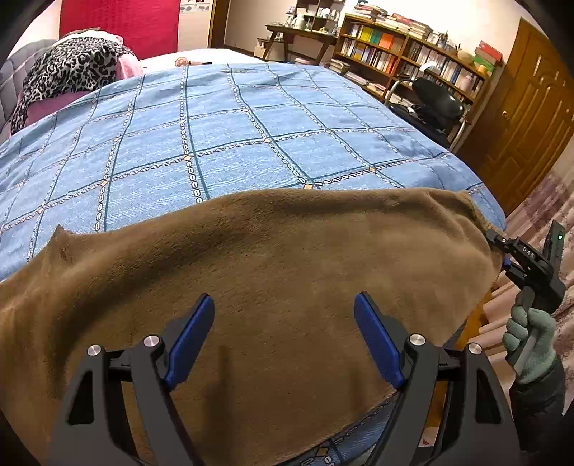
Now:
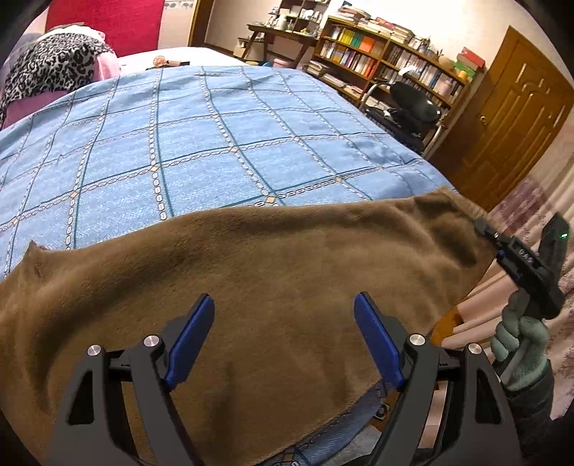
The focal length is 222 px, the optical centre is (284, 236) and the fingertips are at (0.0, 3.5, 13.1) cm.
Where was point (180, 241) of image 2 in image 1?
[222, 221]
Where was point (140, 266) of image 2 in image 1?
[179, 244]
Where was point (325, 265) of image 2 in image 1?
[367, 249]
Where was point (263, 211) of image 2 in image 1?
[305, 193]
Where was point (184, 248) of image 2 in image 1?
[226, 228]
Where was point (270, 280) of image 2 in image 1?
[314, 261]
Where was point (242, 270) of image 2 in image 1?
[286, 251]
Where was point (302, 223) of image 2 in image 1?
[344, 206]
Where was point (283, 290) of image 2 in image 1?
[326, 272]
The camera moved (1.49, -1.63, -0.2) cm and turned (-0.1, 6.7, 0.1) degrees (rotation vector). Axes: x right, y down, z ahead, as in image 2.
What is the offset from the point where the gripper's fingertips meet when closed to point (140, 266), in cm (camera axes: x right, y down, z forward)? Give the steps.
In image 1: (179, 244)
Lens distortion: too large to triangulate
Depth by eye ≈ 14.1 cm
Right of the camera ≈ -10.9 cm
Down from the camera ≈ 2.2 cm
From the fingertips = (right, down, depth) - fingertips = (-10.9, 2.2, 14.1) - (0.0, 3.5, 13.1) = (-10.9, -1.3, 1.0) cm
Would the fingertips close on that exact spot? no
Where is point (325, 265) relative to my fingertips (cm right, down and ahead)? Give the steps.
In image 1: (367, 249)
Lens distortion: small
Without the rotation = (367, 249) rotated by (0.1, -6.7, -0.1) degrees = (339, 248)
Parallax in y = 248 - 265 = -17 px
Pixels from centre = 248 - 236 = 12 px
Depth = (focal length × move down - pixels from centre × move ahead) / parallax = (222 × (-1.63) - 12 × (-0.2)) / (-17) = (-361.86 - (-2.4)) / (-17) = -359.46 / (-17) = 21.1 cm
Right of the camera = (x - centre x) × depth / focal length = (325 - 284) × 21.1 / 222 = 3.9 cm
Down from the camera = (y - centre y) × depth / focal length = (265 - 236) × 21.1 / 222 = 2.8 cm
From the fingertips = (right, down, depth) - fingertips = (3.9, 2.8, 21.1) - (0.0, 3.5, 13.1) = (3.9, -0.7, 8.0) cm
Would the fingertips close on that exact spot? no
